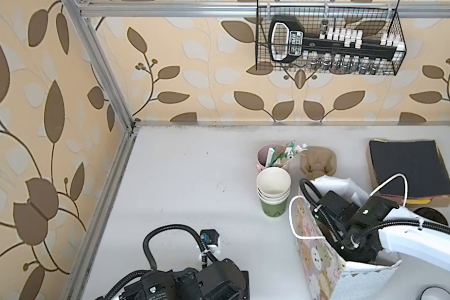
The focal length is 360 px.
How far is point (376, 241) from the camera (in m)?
0.59
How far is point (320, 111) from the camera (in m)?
1.23
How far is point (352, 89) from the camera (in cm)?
115.8
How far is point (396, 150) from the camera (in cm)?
108.6
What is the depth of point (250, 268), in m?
0.93
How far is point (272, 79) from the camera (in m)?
1.12
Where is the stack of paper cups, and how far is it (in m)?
(273, 186), 0.967 m
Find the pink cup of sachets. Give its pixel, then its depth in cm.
(268, 155), 90.0 cm
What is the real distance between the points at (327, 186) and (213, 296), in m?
0.36
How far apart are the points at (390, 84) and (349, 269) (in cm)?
69.8
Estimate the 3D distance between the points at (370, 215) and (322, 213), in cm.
10.5
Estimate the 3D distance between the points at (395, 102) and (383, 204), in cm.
68.1
